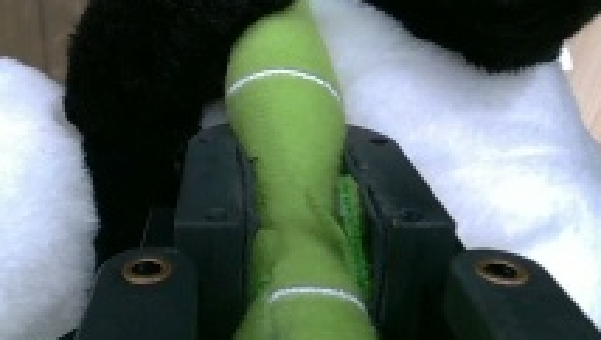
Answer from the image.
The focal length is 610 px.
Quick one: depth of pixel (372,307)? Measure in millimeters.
Maybe 85 mm.
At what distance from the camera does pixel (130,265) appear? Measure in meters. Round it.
Around 0.07 m.
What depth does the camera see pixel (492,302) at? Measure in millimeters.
70 mm.
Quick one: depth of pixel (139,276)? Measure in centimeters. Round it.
The depth is 7 cm.
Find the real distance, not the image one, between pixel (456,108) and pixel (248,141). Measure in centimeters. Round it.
It's about 5 cm.
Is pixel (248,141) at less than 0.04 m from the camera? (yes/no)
no
